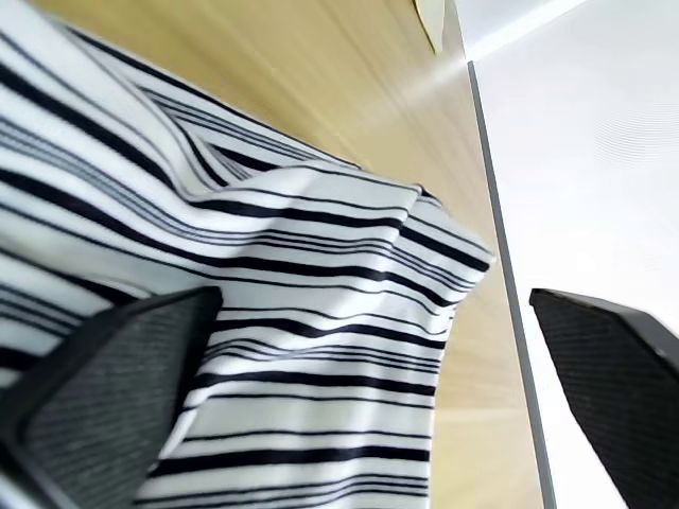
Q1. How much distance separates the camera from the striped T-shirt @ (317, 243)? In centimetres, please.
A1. 13.1 cm from the camera.

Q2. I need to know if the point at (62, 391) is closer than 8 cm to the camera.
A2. Yes

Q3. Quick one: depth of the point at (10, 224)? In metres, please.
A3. Around 0.070 m.

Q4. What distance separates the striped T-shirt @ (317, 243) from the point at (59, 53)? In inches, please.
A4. Somewhere around 3.5 in.

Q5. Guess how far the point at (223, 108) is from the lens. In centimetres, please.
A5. I'd say 12.3 cm.

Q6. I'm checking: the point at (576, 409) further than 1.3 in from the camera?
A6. Yes

